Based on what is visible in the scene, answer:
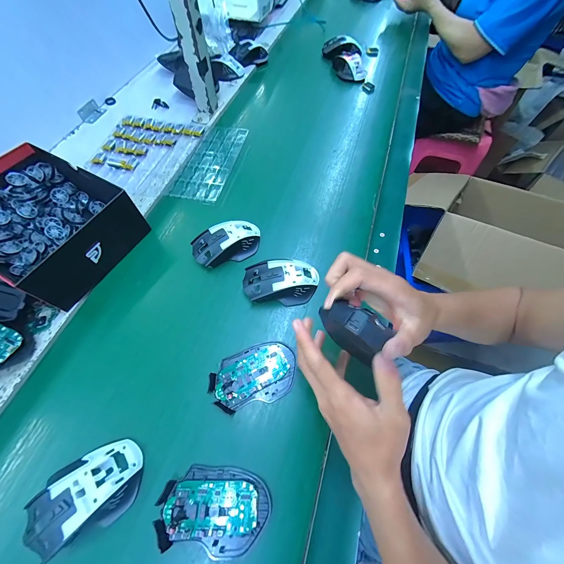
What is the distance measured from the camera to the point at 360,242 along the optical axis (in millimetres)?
461

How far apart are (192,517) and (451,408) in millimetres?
355

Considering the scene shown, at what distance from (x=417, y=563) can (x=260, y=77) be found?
1047mm

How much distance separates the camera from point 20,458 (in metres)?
0.305

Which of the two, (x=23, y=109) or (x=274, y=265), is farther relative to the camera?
(x=23, y=109)

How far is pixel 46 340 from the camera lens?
37.2cm

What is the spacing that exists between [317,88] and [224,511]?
973 millimetres

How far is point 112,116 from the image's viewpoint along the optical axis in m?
0.633

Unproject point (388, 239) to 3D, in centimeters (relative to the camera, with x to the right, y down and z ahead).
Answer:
(18.3, -7.3, 44.8)

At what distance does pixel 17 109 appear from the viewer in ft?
2.081

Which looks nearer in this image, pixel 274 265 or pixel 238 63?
pixel 274 265

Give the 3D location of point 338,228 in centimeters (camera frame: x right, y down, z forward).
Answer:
(10.2, -9.7, 46.8)

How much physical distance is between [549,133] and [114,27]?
193.8 cm

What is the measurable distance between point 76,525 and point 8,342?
24.6 cm

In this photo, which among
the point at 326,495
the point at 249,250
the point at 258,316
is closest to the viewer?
the point at 326,495

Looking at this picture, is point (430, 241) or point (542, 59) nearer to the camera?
point (430, 241)

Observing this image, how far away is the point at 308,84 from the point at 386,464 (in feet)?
3.164

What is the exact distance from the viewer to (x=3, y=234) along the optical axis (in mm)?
412

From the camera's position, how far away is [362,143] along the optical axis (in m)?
0.582

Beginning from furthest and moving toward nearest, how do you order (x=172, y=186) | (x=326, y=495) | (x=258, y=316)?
(x=172, y=186) → (x=258, y=316) → (x=326, y=495)

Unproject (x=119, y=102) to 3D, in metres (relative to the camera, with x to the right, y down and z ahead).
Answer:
(-0.415, -0.457, 0.662)

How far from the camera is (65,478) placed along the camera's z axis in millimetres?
271

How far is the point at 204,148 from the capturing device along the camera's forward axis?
559 millimetres
